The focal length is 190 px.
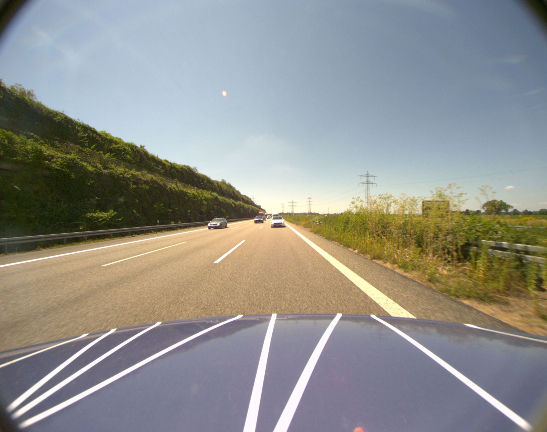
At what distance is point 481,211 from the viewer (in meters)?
4.63

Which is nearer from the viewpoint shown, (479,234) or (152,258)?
(479,234)

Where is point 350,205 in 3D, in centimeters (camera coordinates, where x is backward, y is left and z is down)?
(-934, -368, -60)

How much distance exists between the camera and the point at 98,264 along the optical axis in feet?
23.6

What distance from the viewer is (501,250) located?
3.89m

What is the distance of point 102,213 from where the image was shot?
1811cm

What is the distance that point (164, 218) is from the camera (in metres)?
27.7

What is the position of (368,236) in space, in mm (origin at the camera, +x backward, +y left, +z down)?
(-7945, -3867, 742)

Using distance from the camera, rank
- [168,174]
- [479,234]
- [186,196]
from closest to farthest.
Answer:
[479,234] → [186,196] → [168,174]

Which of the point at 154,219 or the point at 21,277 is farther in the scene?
the point at 154,219

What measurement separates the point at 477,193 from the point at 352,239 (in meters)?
4.75

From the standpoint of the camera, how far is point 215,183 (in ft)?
240

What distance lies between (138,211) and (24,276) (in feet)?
62.5

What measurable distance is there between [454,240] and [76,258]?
542 inches

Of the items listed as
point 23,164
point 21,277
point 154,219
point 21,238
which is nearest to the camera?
point 21,277

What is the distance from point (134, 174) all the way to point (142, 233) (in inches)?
303

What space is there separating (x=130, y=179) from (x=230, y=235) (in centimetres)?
1535

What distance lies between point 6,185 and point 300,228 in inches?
893

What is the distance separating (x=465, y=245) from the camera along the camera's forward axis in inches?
183

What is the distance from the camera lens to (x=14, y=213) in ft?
38.9

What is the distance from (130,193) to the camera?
22.1m

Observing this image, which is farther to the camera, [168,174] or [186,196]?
[168,174]

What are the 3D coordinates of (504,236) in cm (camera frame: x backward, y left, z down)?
(-397, -475, 39)
